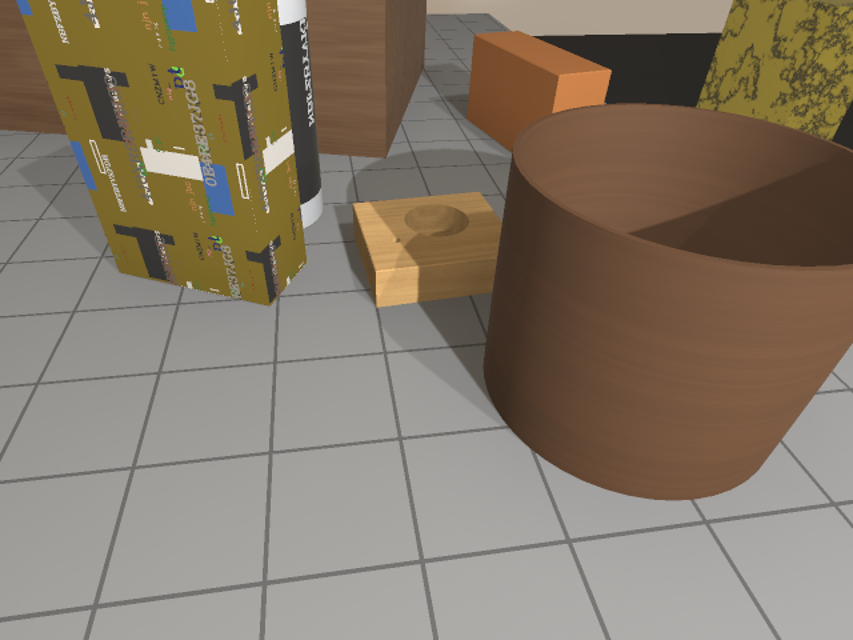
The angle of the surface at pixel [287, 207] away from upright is 0°.
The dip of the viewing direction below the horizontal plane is 39°.
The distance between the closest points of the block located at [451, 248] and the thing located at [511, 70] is 85mm.
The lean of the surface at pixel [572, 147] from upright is 0°.
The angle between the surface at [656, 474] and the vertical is 1°.
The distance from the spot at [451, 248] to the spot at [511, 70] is 191mm.
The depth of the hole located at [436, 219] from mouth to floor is 15mm.
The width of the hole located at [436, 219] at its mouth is 33mm.
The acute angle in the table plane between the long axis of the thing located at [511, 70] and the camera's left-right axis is 67°.
